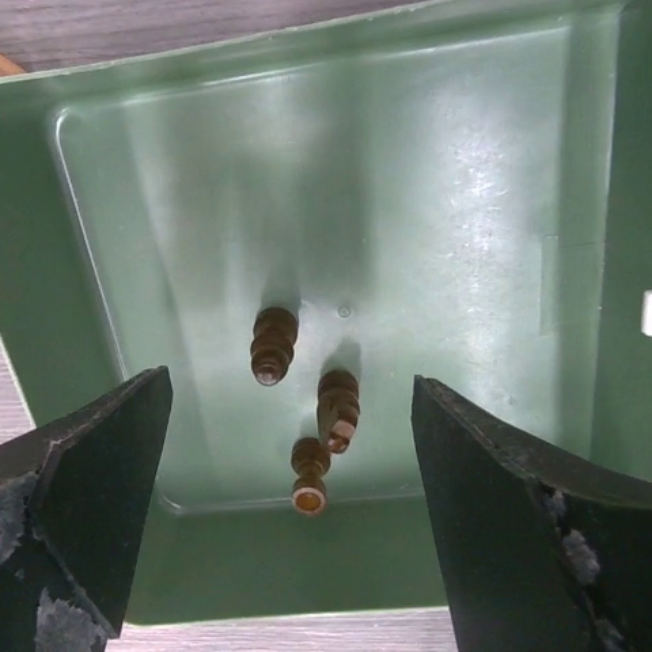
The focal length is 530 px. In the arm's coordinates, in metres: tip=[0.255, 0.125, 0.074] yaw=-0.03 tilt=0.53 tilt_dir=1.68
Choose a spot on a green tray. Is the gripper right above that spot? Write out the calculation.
Green tray: at (466, 182)
Spot straight below the gripper: (298, 342)
Offset right in the image: about 0.055 m
Offset up in the image: about 0.053 m
Image right, in the arm's axes = (cos(yaw), sin(yaw)) = (cos(-0.03), sin(-0.03)) = (1.000, -0.030)
Image up, in the arm's axes = (-sin(yaw), cos(yaw)) = (0.030, 1.000)
Move = offset right * image right + offset up * image up = 0.055 * (1.000, -0.030) + 0.053 * (0.030, 1.000) = (0.057, 0.051) m
Goal = tip + move = (0.255, 0.125) + (0.057, 0.051) = (0.312, 0.176) m
Length of the move = sqrt(0.057^2 + 0.051^2) = 0.076 m
Lined up (within 0.02 m)? 0.076 >= 0.02, so no
